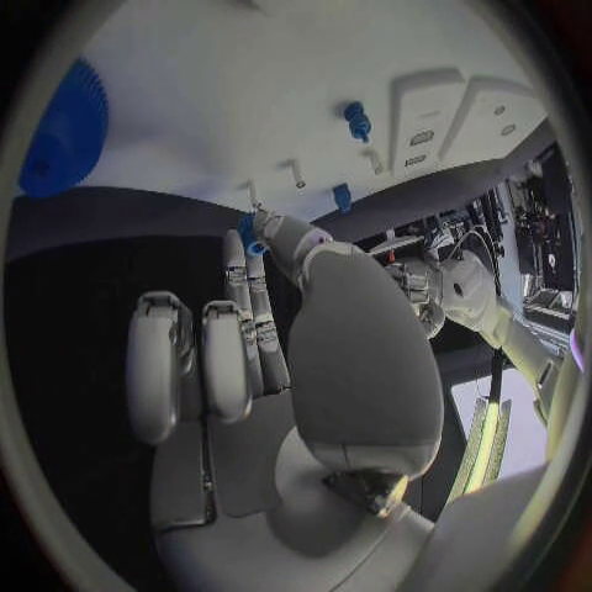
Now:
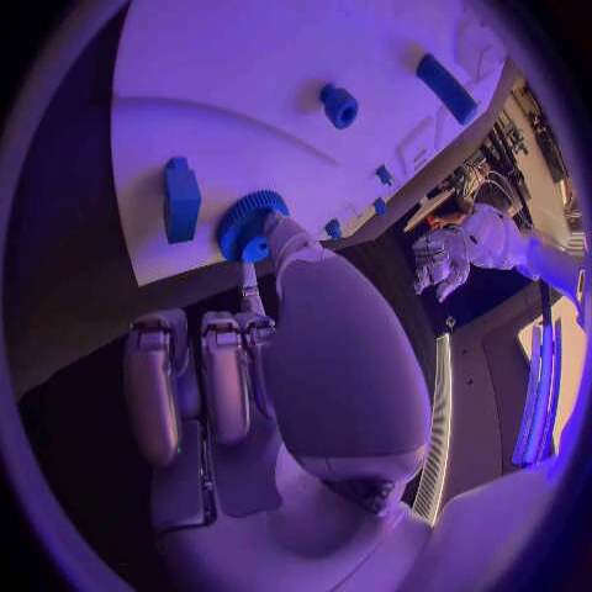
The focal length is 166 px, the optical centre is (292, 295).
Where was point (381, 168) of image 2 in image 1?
[357, 106]
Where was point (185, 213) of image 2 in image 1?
moved
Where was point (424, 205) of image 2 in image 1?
[390, 239]
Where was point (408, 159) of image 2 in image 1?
[405, 130]
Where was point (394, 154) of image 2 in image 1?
[385, 98]
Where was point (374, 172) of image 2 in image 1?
[342, 108]
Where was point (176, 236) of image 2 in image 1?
moved
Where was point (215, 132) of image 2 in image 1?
out of view
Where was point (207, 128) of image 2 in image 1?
out of view
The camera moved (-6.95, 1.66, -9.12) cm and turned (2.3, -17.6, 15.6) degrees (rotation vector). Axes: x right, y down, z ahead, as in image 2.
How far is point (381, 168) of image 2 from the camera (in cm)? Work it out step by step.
Match in image 1: (357, 106)
Lens distortion: too large to triangulate
Depth by eye ≈ 15.8 cm
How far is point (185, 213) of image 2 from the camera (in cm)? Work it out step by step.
Match in image 1: it moved, so can't triangulate
Depth by eye ≈ 5.4 cm
